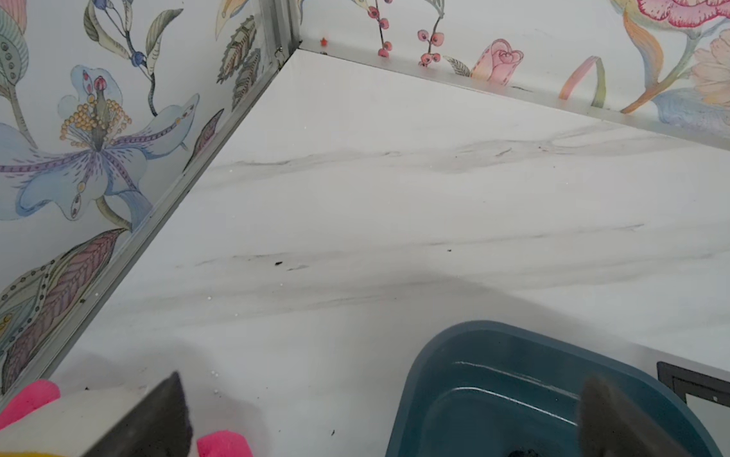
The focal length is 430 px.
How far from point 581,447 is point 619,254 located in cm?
31.4

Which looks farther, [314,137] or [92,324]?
[314,137]

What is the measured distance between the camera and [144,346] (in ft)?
1.07

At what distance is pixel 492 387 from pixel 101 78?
14.34 inches

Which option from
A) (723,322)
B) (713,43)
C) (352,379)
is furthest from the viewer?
(713,43)

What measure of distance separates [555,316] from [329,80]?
1.072 feet

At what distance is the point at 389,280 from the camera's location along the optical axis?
0.35 metres

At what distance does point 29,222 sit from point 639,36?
574mm

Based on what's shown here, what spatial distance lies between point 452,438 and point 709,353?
0.666 ft

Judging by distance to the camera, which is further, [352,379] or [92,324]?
[92,324]

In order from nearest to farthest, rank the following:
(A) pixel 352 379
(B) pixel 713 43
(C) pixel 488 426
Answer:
(C) pixel 488 426 → (A) pixel 352 379 → (B) pixel 713 43

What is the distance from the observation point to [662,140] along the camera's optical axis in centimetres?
43.8

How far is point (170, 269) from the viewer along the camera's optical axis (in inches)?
14.07

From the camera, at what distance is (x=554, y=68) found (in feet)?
1.56

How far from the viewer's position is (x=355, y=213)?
0.39m

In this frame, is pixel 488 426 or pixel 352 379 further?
pixel 352 379

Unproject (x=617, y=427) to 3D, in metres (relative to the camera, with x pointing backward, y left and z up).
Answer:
(-0.084, -0.047, -0.033)

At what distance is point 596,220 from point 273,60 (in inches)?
16.77

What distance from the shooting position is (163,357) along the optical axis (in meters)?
0.32

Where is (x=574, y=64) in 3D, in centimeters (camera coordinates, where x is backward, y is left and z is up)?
(-46.6, -24.2, 17.6)

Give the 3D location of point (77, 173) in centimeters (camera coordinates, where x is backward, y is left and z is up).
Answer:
(-35.5, 23.0, 4.3)

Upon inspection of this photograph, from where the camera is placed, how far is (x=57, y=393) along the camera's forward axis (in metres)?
0.27

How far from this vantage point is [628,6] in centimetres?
40.3
